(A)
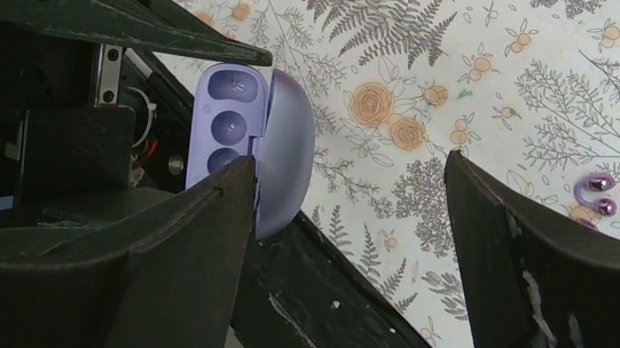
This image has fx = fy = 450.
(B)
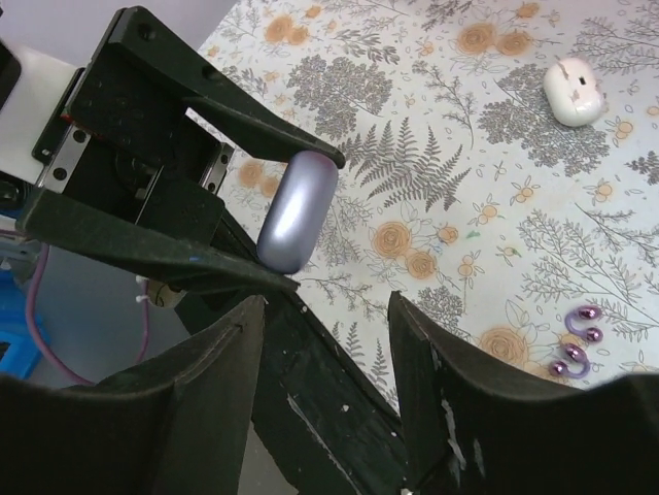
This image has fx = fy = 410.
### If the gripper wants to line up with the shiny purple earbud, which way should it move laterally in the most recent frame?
right

